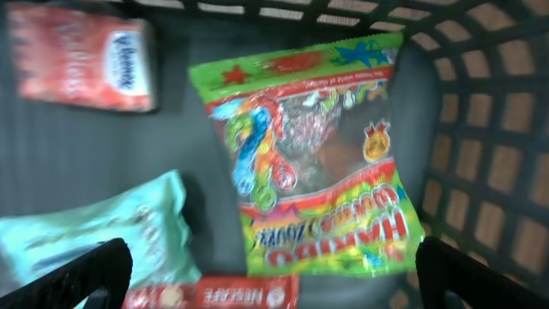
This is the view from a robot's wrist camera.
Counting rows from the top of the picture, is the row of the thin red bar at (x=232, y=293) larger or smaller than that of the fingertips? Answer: larger
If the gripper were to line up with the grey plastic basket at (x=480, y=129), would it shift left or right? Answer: right
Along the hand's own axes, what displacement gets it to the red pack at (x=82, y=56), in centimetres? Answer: left: 11.1 cm, then up: 5.3 cm, then forward: 9.7 cm
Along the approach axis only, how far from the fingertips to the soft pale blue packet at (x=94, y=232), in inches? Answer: ~2.7 in
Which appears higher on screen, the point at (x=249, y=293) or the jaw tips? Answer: the jaw tips
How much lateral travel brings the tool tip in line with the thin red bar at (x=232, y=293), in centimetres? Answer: left: 3.2 cm
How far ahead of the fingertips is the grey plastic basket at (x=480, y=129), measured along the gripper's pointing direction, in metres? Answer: ~0.089 m
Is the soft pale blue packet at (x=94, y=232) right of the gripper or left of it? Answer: left
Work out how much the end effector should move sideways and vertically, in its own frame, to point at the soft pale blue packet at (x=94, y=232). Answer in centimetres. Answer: left: 11.8 cm, then down: 5.3 cm
